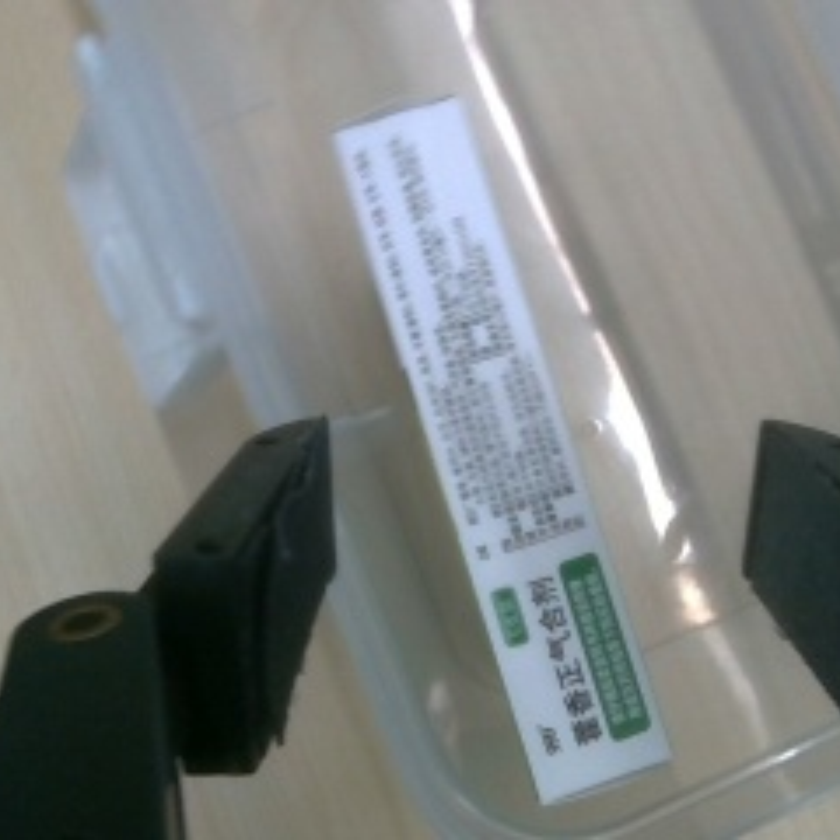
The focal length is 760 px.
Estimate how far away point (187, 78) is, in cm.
25.2
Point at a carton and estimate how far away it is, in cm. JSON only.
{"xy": [502, 456], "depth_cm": 15.1}
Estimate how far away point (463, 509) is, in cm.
15.1
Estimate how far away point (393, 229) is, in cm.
15.4
